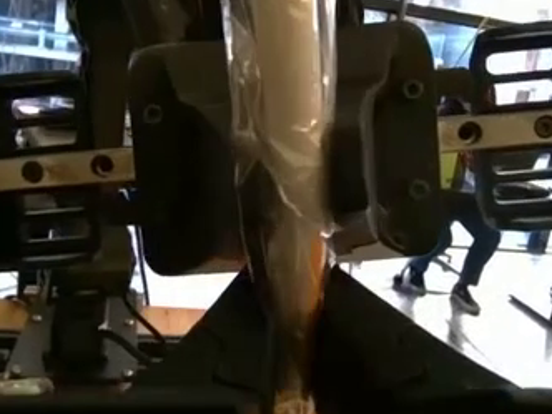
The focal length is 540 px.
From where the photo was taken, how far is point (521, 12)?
3722 mm

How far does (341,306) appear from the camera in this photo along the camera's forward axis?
8.1 cm

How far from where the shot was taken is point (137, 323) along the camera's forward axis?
624 millimetres

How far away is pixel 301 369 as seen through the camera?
87 millimetres

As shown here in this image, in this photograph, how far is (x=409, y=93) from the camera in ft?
0.453

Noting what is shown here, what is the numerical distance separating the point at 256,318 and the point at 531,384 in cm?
284.5

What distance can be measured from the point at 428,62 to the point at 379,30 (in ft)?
0.049

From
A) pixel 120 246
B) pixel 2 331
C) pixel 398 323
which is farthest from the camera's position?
pixel 2 331

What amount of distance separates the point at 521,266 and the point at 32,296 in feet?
13.119

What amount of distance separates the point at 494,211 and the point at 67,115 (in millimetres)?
132

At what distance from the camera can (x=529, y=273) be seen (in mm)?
3975

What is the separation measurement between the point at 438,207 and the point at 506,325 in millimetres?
3366

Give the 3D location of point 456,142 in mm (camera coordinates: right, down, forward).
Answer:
(51, -19, 155)

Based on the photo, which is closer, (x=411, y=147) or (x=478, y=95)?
(x=411, y=147)

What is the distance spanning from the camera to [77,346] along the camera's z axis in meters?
0.543

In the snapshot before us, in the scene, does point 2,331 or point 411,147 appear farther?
point 2,331

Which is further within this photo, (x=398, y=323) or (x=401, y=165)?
(x=401, y=165)

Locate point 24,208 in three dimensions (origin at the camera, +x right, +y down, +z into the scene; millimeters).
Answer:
(-78, 1, 161)

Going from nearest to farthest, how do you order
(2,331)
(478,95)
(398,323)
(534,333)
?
(398,323) → (478,95) → (2,331) → (534,333)

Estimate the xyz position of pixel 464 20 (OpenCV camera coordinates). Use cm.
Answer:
(127.8, -126.9, 367.1)

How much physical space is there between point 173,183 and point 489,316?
343.7 centimetres

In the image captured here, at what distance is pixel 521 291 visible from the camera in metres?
3.623

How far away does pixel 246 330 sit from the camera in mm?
72
